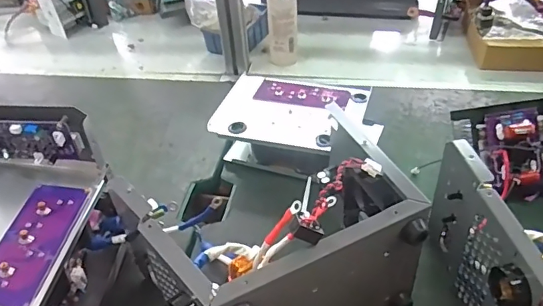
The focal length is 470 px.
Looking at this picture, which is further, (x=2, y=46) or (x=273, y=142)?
(x=2, y=46)

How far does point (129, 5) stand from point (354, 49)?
20.48 inches

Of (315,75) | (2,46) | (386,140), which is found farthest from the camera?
(2,46)

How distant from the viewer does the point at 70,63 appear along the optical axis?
0.987 meters

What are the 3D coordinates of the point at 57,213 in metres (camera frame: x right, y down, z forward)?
(-0.205, 0.058, 0.466)

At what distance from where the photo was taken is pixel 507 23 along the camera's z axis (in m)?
0.849

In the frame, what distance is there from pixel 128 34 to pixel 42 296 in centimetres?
79.3

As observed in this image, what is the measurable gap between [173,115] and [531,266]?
1.940ft

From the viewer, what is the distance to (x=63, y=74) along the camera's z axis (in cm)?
93.5

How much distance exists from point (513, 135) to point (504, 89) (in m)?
0.264

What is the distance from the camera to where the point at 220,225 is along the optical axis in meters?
0.603

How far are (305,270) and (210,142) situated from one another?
38.1 centimetres

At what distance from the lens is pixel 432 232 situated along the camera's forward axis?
1.746 ft

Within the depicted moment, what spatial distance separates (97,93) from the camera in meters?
0.881

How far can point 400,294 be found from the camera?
0.469 metres

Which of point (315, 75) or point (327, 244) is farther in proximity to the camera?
point (315, 75)

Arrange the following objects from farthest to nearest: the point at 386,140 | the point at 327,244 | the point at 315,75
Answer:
1. the point at 315,75
2. the point at 386,140
3. the point at 327,244

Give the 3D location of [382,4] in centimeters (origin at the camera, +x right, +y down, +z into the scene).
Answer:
(24.3, -32.5, 103.1)

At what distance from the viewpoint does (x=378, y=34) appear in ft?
3.667

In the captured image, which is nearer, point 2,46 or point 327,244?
point 327,244

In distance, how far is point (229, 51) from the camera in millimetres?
856

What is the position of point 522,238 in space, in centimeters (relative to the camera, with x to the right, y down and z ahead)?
(20.0, 6.8, 36.7)

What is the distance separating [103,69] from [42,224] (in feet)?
1.808
